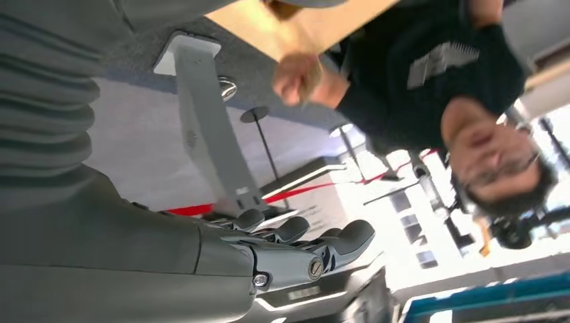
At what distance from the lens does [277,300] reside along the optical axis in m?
5.88

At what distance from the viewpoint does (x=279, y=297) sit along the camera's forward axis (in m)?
5.89

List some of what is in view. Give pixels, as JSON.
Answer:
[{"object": "card", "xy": [310, 79]}]

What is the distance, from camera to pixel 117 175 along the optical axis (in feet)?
9.50
